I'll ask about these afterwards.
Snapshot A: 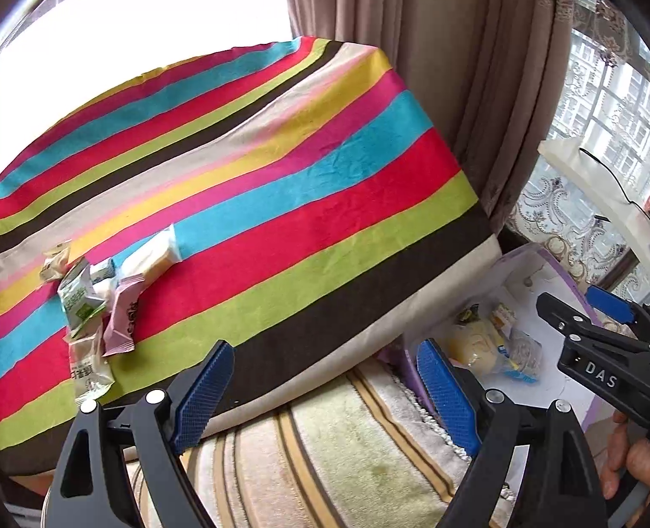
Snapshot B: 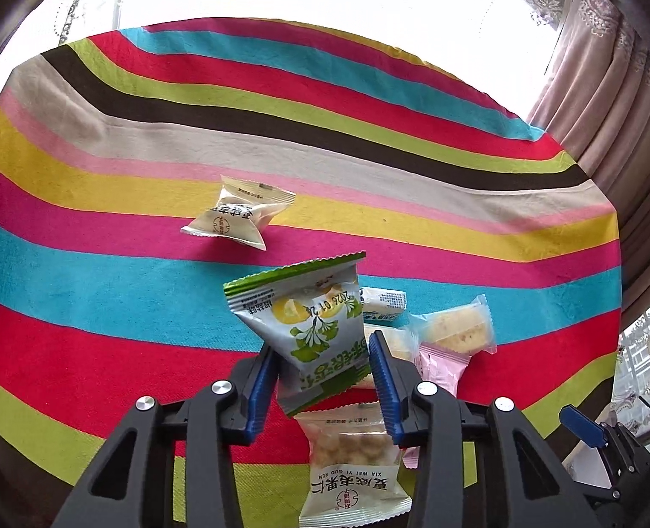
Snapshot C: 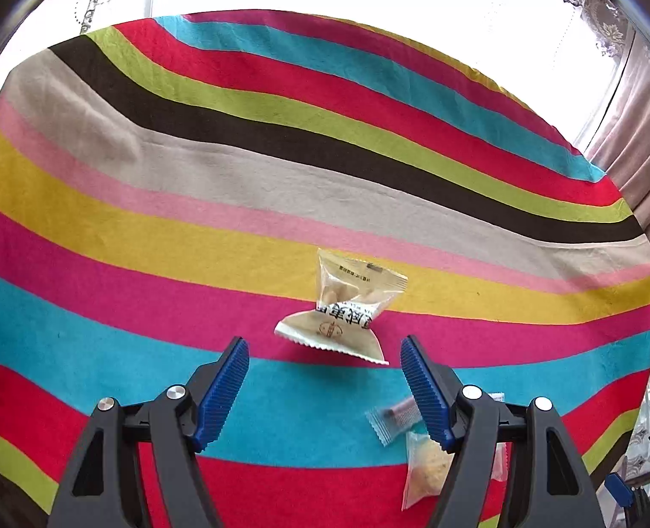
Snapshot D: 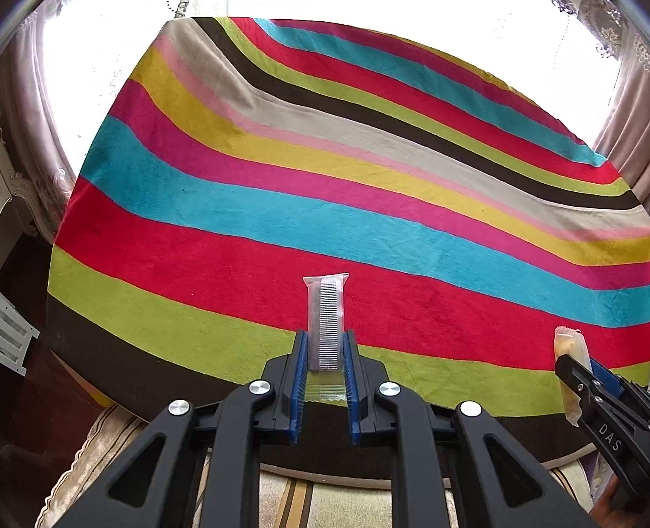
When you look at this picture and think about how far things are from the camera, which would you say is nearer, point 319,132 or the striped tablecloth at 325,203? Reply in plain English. The nearer one is the striped tablecloth at 325,203.
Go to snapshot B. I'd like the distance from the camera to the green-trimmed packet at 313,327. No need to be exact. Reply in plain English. I'd estimate 0.10 metres.
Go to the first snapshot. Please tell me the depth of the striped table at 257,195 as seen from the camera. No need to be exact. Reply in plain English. I'd say 0.30 metres.
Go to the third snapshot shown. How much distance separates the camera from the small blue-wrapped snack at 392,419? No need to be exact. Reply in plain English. 0.13 metres from the camera.
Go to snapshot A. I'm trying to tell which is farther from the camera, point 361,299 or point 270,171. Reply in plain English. Point 270,171 is more distant.
